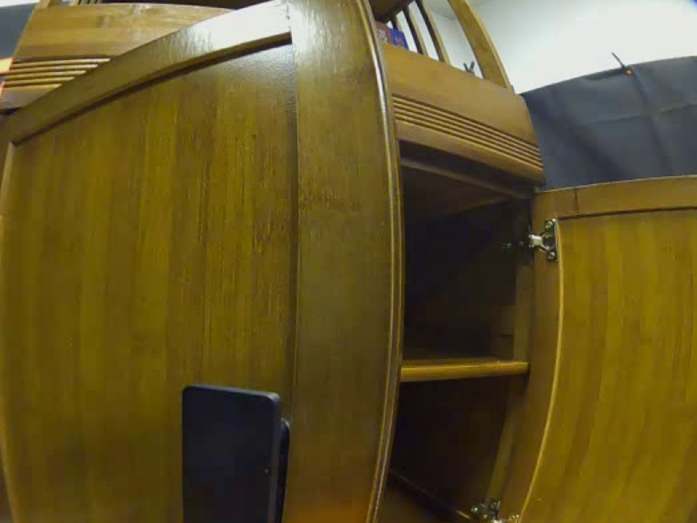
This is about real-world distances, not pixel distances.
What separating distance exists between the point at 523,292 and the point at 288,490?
42.2 cm

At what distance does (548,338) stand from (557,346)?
0.054 feet

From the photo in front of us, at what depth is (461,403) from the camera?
0.560m

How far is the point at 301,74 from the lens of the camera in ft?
0.545

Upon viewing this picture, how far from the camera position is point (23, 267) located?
213 mm

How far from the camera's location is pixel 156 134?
18.9 cm

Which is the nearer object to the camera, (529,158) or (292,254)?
(292,254)

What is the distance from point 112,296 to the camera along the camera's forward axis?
18.1 centimetres

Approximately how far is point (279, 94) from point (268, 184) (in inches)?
1.93

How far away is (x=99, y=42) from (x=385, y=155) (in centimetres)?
30.4

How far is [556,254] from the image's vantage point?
0.445m

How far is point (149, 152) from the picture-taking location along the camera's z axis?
0.189 metres

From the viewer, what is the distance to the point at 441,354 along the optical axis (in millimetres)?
533

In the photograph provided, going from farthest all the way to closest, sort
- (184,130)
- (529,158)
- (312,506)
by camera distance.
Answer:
(529,158) → (184,130) → (312,506)

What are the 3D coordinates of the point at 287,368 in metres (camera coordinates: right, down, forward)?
(-0.022, 0.046, 0.154)

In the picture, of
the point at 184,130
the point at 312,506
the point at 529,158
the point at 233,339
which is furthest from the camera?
the point at 529,158

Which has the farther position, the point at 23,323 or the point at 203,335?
the point at 23,323

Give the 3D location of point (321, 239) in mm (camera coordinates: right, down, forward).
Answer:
(-9, -9, 155)

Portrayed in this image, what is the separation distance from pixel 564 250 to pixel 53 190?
47.9 centimetres

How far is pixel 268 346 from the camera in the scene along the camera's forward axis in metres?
0.158

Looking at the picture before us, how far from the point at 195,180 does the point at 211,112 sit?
3.9 centimetres

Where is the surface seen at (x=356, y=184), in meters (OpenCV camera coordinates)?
(0.004, -0.031, 0.150)

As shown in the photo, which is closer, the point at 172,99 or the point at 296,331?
the point at 296,331
